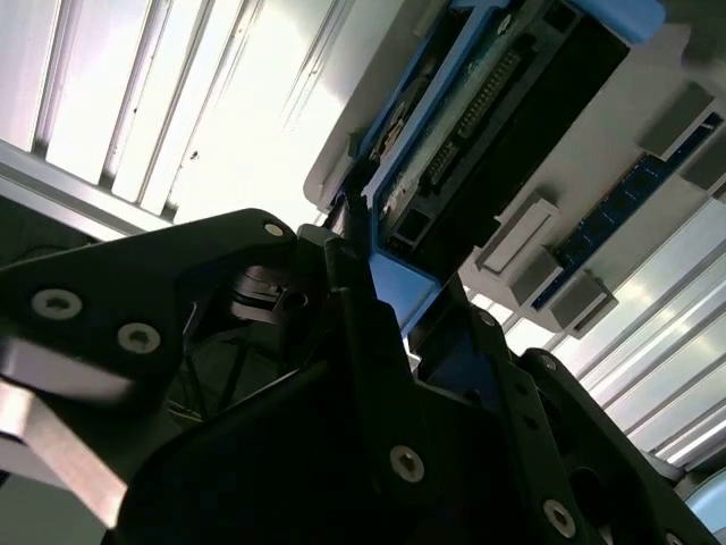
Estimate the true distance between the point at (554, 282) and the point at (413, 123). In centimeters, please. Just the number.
18.0

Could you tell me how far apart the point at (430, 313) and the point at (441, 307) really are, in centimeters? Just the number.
0.4

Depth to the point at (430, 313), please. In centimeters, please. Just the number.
13.3

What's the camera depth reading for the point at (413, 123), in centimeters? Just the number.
13.1

